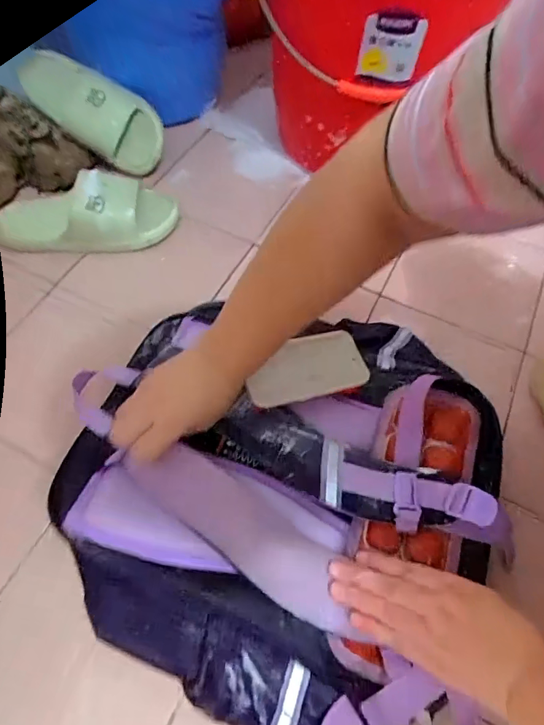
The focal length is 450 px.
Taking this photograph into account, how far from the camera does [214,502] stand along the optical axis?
1.346 feet

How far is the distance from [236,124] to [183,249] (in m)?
0.273

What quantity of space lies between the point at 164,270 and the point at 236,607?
1.442 ft

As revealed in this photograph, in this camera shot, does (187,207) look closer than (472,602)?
No

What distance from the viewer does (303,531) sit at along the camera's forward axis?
41.6cm

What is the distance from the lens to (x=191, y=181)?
0.697 meters

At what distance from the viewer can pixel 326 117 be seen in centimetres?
60.2

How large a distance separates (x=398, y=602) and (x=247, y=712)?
154 millimetres

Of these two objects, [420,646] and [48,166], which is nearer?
[420,646]

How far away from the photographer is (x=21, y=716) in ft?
1.263

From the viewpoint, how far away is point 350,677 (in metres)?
0.369

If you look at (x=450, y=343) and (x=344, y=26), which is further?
(x=450, y=343)

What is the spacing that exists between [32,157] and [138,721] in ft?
2.301

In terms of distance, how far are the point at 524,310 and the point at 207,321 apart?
423 mm

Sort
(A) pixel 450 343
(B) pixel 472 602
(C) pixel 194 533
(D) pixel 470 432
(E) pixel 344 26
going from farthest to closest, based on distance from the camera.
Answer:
1. (A) pixel 450 343
2. (E) pixel 344 26
3. (D) pixel 470 432
4. (C) pixel 194 533
5. (B) pixel 472 602

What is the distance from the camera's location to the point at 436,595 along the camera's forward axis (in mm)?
353

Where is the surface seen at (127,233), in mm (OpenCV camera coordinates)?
(-198, -177, 611)

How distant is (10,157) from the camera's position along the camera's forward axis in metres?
0.643

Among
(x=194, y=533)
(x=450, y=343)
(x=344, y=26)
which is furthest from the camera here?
(x=450, y=343)

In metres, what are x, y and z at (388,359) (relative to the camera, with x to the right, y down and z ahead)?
(0.134, -0.004, 0.509)

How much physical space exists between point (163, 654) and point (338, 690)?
0.497 ft

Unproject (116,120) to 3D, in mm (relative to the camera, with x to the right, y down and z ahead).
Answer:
(-223, -349, 643)

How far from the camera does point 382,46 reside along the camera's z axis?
20.03 inches
